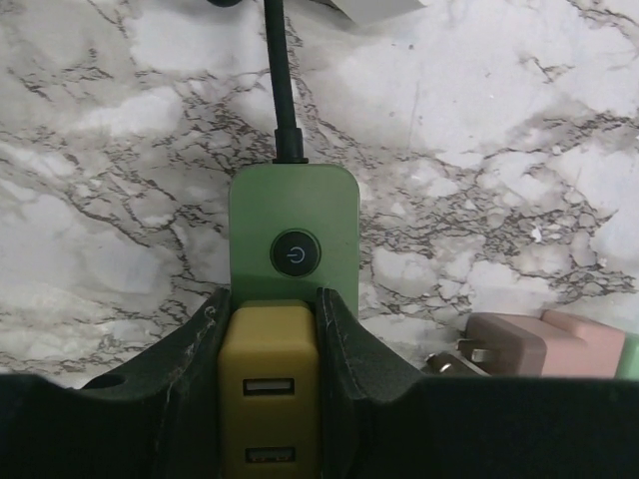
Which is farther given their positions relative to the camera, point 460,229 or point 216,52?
point 460,229

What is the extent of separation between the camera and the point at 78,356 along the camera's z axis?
182mm

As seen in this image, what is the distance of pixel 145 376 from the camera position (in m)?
0.073

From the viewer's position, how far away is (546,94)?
233 millimetres

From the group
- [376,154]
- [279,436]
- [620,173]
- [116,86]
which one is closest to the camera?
[279,436]

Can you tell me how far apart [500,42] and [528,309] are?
5.81 inches

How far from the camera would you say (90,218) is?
174 mm

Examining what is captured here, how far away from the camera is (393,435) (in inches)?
1.78

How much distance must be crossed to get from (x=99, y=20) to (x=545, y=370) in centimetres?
24.8

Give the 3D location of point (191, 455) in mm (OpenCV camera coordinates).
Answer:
(-21, 36, 70)

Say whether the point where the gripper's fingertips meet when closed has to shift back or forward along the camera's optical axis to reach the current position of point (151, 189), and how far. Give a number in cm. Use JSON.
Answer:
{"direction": "forward", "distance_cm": 3.1}

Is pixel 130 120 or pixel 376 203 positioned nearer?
pixel 130 120

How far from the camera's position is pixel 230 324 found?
0.380 ft

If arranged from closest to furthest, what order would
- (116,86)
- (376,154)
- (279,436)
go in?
(279,436), (116,86), (376,154)

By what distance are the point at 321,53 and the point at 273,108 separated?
33 mm

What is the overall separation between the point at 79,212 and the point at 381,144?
0.138 meters

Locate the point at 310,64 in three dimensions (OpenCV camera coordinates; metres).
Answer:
(-0.004, -0.077, 0.191)

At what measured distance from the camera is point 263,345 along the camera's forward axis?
10.5 centimetres

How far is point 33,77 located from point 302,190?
114 millimetres

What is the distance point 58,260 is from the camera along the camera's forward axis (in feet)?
0.568

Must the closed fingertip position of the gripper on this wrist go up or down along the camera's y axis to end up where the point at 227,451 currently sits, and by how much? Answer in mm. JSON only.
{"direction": "down", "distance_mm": 31}

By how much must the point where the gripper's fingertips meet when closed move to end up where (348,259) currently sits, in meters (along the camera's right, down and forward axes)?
(0.024, -0.013, 0.002)

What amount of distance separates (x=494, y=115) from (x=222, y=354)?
0.191 metres

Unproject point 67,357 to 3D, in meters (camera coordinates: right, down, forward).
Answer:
(-0.109, 0.051, 0.181)

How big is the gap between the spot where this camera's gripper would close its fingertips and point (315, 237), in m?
0.025

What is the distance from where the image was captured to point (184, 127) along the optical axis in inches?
7.06

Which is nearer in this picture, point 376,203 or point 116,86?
point 116,86
